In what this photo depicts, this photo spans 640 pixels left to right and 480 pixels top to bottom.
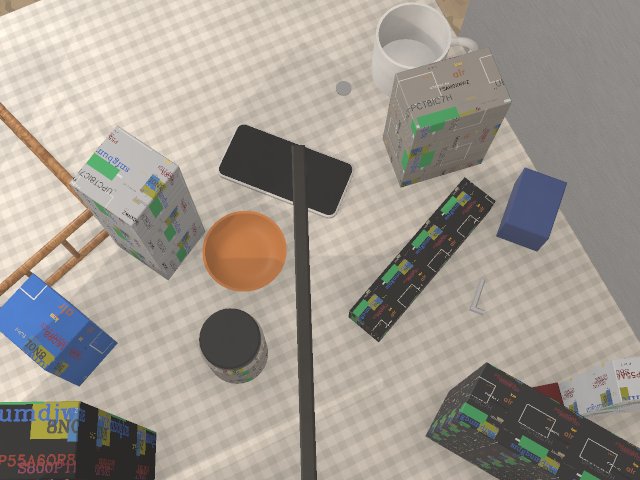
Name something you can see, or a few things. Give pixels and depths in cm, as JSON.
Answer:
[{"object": "box", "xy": [140, 201], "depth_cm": 76.6}, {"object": "mug", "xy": [411, 42], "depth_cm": 103.8}]

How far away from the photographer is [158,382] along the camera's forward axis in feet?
3.018

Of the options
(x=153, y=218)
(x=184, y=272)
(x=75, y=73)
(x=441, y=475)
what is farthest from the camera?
(x=75, y=73)

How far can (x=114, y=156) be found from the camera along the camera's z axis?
77.8cm

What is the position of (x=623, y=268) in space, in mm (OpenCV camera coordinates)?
(544, 51, 1516)

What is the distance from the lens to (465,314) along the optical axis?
0.944 m

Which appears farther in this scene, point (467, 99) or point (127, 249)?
point (127, 249)

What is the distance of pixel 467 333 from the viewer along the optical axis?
93.8 centimetres

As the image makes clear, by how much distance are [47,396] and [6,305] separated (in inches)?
5.69

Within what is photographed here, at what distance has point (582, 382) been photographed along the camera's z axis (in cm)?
82.8

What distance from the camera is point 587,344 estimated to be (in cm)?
93.5

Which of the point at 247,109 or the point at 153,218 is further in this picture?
the point at 247,109

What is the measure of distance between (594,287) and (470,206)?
0.555 ft

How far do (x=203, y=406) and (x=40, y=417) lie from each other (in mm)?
323

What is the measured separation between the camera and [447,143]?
894 mm

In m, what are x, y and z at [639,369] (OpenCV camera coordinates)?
(0.279, 0.113, 0.740)

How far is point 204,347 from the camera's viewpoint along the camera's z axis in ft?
2.724

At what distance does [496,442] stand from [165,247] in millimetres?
388
